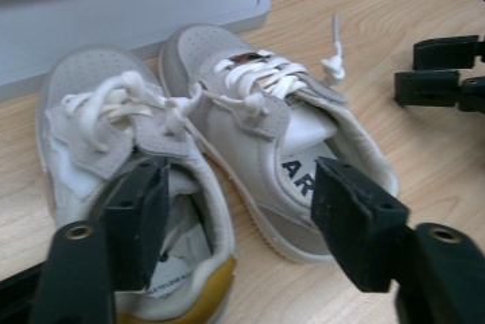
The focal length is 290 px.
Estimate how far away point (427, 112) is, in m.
0.229
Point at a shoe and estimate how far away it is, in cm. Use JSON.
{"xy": [271, 118], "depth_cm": 12.3}
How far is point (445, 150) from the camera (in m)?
0.216
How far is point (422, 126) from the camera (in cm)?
22.2
